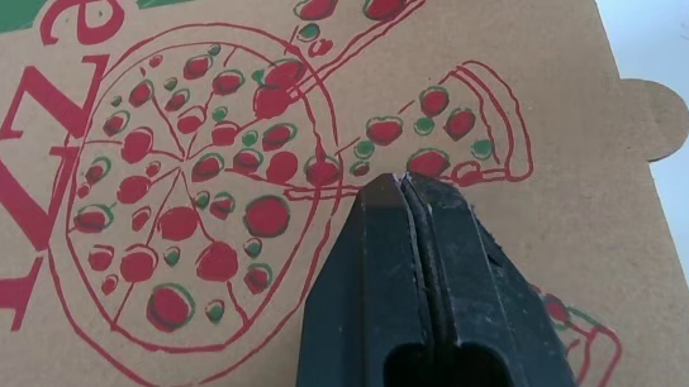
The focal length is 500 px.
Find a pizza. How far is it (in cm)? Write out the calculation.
Location: (185, 230)
Endpoints: (150, 383), (249, 31)
Span in the image = sqrt((249 - 150)^2 + (383 - 31)^2) = 366 px
Actual span ≈ 9.2 cm
Distance = focal length * actual span / span in the image = 500 * 9.2 / 366 = 12.6 cm
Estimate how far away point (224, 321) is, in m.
0.102
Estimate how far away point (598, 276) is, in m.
0.088
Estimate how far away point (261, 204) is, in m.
0.114
